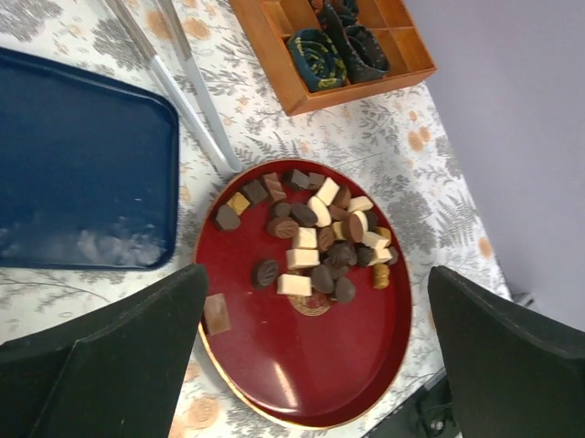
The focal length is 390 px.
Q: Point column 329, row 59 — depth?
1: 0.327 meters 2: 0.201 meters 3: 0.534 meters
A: 3: 0.534 meters
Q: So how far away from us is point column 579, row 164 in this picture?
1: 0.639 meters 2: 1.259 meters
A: 1: 0.639 meters
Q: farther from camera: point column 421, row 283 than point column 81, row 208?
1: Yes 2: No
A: 1: Yes
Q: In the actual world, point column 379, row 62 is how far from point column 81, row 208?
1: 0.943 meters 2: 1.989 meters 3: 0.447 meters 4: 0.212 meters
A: 3: 0.447 meters
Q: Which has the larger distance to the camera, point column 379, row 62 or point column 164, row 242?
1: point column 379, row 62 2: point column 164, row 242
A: 1: point column 379, row 62
